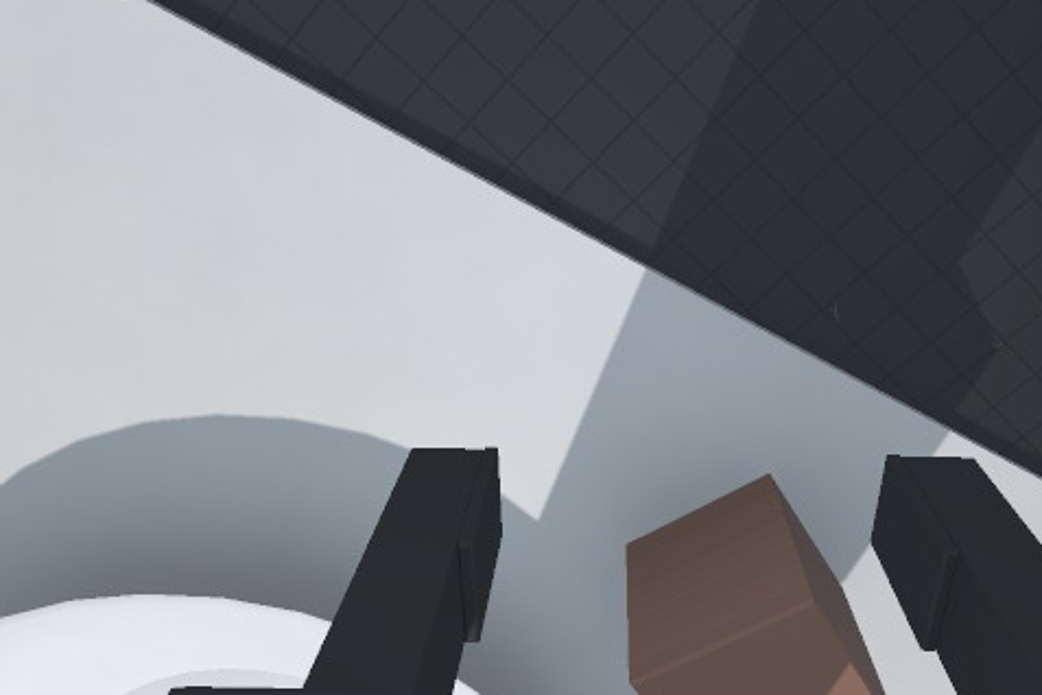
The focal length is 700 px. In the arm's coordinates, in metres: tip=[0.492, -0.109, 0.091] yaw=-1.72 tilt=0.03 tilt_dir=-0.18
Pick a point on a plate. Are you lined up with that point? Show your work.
Plate: at (151, 645)
Spot straight below the gripper: (665, 344)
Error right in the image ≈ -0.146 m
Error up in the image ≈ -0.094 m
Image right, in the arm's axes = (cos(yaw), sin(yaw)) = (cos(-1.72), sin(-1.72)) = (-0.149, -0.989)
Image up, in the arm's axes = (-sin(yaw), cos(yaw)) = (0.989, -0.149)
Move = error right * image right + error up * image up = -0.146 * (-0.149, -0.989) + (-0.094) * (0.989, -0.149) = (-0.071, 0.158) m
Goal = tip + move = (0.492, -0.109) + (-0.071, 0.158) = (0.421, 0.049) m
Distance to move = sqrt((-0.071)^2 + 0.158^2) = 0.173 m
Lined up (within 0.02 m)? 0.173 >= 0.02, so no
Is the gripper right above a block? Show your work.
Block: at (750, 643)
Spot straight below the gripper: (665, 344)
Error right in the image ≈ 0.018 m
Error up in the image ≈ -0.050 m
Image right, in the arm's axes = (cos(yaw), sin(yaw)) = (cos(-1.72), sin(-1.72)) = (-0.149, -0.989)
Image up, in the arm's axes = (-sin(yaw), cos(yaw)) = (0.989, -0.149)
Move = error right * image right + error up * image up = 0.018 * (-0.149, -0.989) + (-0.050) * (0.989, -0.149) = (-0.052, -0.010) m
Goal = tip + move = (0.492, -0.109) + (-0.052, -0.010) = (0.440, -0.119) m
Distance to move = sqrt((-0.052)^2 + (-0.010)^2) = 0.053 m
Lined up (within 0.02 m)? 0.053 >= 0.02, so no
